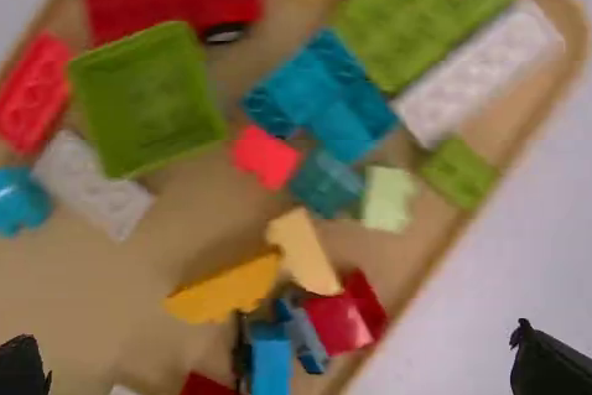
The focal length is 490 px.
How far away from the viewer does the yellow-orange sloped block located at <226, 290> sit? 24.9 centimeters
Estimate the pale yellow sloped block located at <302, 251>'s real width, not how big it looks in the image. 2.4 centimeters
Estimate the true distance between the pale yellow sloped block located at <302, 251> and the white block located at <479, 68>. 13.7 centimeters
is the green bin over 3 centimeters wide Yes
Give an estimate of the overall length of the yellow-orange sloped block located at <226, 290>. 5.9 centimeters
